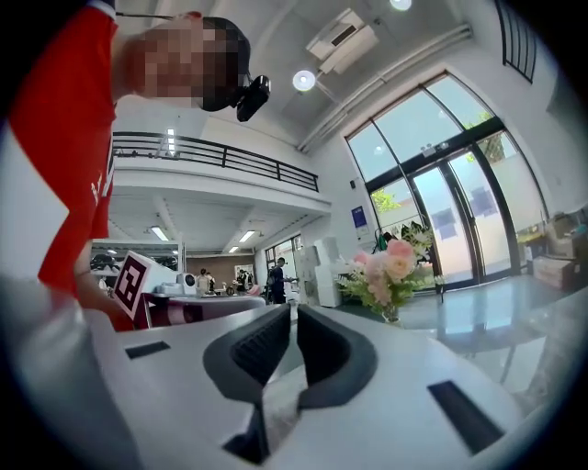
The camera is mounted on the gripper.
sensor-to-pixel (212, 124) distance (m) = 2.72
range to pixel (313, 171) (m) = 4.20
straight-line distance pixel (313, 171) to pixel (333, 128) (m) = 1.45
